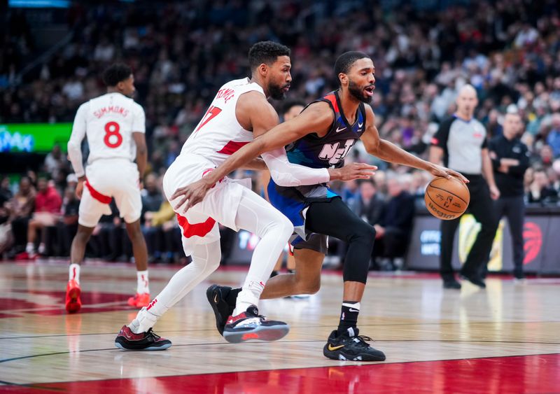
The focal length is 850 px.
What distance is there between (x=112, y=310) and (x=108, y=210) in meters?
1.03

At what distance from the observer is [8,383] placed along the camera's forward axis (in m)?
3.94

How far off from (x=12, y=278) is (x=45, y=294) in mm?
2960

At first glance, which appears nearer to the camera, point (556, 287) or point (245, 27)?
point (556, 287)

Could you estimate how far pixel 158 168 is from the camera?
20.6 m

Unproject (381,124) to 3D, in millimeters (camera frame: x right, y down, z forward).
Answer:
(2226, -1587, 18688)

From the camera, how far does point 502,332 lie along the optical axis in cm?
619

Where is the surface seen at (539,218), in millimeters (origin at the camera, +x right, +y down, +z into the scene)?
(4018, 336, 13156)

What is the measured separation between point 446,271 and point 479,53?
10.7 m

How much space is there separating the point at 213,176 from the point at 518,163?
7764 mm

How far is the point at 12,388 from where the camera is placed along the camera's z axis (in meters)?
3.82

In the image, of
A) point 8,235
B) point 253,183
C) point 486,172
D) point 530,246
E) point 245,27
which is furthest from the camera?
point 245,27

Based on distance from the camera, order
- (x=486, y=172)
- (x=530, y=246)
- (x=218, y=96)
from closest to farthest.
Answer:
1. (x=218, y=96)
2. (x=486, y=172)
3. (x=530, y=246)

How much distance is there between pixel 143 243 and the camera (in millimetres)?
8250

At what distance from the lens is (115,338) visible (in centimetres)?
552

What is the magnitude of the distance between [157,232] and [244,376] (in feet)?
42.8

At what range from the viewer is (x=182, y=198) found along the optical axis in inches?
195

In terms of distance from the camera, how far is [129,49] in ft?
91.0

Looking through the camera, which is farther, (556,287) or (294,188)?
(556,287)

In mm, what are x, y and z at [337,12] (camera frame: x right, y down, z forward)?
(1734, -5596, 25812)

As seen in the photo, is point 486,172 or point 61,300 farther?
point 486,172

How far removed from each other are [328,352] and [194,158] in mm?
1414

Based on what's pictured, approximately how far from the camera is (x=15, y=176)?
24.2 metres
